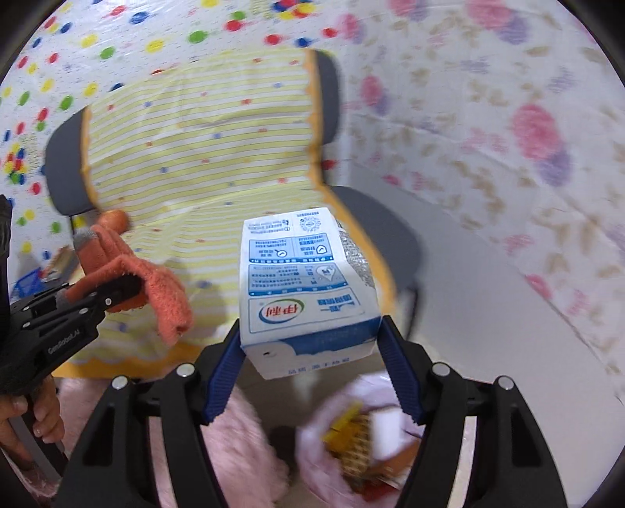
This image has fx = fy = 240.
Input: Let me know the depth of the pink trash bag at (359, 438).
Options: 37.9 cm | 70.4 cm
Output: 37.9 cm
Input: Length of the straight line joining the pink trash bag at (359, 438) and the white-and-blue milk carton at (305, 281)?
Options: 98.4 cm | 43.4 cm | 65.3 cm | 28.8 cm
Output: 43.4 cm
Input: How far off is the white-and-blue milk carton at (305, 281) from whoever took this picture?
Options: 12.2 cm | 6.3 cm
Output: 12.2 cm
